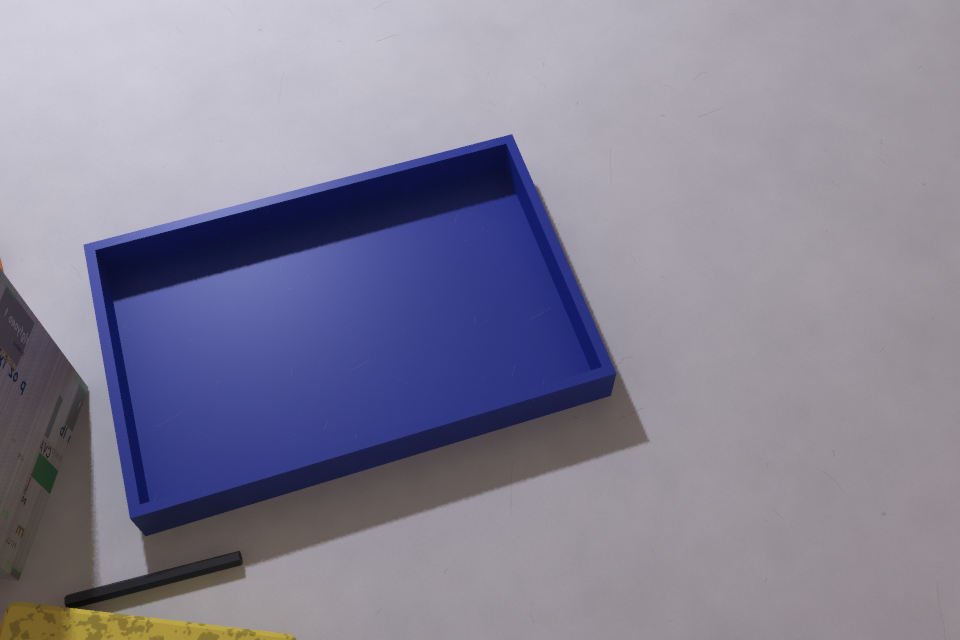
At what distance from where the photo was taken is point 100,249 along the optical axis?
18.77 inches

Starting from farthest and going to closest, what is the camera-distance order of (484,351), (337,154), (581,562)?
1. (337,154)
2. (484,351)
3. (581,562)

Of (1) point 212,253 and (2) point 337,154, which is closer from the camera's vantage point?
(1) point 212,253

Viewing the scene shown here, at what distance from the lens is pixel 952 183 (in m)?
0.52

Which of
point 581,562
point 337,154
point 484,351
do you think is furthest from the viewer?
point 337,154

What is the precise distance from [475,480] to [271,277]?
13.7cm

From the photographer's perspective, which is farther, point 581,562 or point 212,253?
point 212,253

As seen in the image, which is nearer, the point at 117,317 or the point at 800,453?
the point at 800,453

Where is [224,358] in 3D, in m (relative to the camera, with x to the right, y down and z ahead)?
(-0.114, 0.017, 0.470)

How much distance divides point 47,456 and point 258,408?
8.7 centimetres

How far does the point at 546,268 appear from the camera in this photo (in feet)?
1.62

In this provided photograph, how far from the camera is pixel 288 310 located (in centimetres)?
48.2

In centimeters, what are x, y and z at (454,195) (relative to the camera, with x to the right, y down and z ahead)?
(-1.2, -6.0, 51.4)

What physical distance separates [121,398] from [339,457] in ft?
0.32

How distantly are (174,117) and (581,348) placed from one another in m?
0.24

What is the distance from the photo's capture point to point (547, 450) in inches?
17.79

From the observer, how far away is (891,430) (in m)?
0.46

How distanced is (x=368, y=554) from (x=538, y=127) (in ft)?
0.77

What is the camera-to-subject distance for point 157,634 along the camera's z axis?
379mm

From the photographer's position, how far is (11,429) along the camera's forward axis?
1.321 feet

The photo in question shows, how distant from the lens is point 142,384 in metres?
0.46

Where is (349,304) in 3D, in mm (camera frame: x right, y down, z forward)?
(-60, -7, 484)

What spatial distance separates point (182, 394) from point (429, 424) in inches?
4.45
